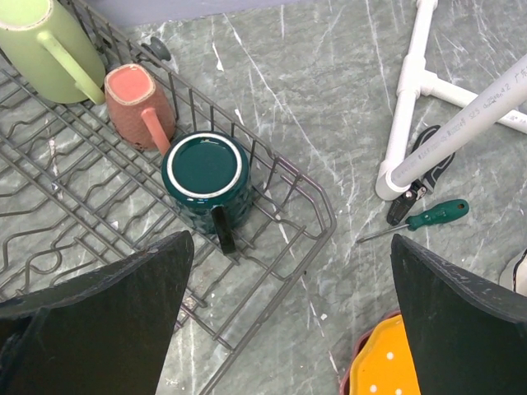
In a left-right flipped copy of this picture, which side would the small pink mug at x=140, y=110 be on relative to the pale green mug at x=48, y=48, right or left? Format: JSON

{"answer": "left"}

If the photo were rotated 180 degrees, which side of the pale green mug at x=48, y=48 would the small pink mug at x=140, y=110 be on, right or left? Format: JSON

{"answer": "left"}

